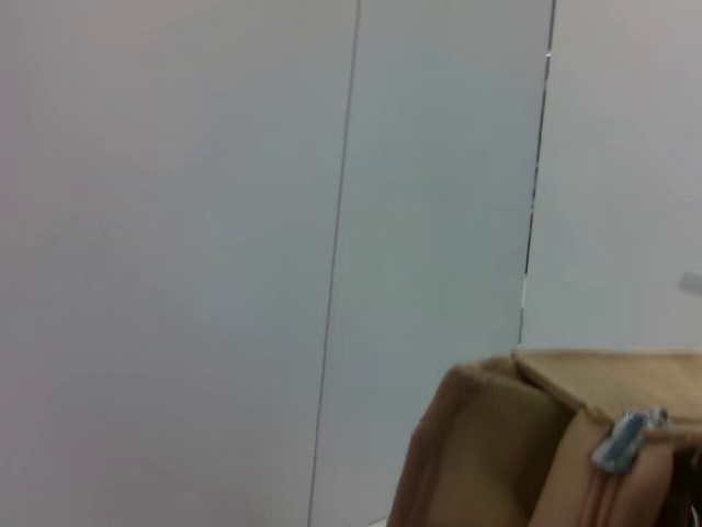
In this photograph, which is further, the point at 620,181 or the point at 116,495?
the point at 620,181

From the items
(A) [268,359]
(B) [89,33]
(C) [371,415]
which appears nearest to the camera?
(B) [89,33]

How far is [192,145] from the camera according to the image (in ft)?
1.483

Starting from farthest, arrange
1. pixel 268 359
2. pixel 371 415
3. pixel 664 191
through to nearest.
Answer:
pixel 664 191 > pixel 371 415 > pixel 268 359

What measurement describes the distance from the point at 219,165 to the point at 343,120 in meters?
0.144

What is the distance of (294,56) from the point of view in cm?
51.7

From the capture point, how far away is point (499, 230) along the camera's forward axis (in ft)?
2.747

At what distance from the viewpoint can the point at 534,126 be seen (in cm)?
88.9

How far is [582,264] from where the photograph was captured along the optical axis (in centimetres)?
85.2

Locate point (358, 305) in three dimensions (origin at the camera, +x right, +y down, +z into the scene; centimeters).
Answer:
(1.3, 3.7, 61.9)

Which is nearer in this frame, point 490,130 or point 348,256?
point 348,256

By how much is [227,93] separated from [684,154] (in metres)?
0.592

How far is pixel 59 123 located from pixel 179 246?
4.34 inches

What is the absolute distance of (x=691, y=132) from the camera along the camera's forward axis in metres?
0.803

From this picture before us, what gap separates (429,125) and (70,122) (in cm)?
38.8

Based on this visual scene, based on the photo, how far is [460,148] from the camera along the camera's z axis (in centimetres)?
73.8

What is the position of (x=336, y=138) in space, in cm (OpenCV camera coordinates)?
(-0.6, -10.8, 56.7)

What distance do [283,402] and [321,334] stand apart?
0.222ft

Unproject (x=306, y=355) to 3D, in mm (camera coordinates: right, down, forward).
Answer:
(-32, 76, 570)

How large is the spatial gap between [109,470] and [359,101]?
0.356m

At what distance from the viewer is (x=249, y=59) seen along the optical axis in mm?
481

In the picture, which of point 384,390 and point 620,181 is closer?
point 384,390

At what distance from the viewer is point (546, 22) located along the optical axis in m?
0.886
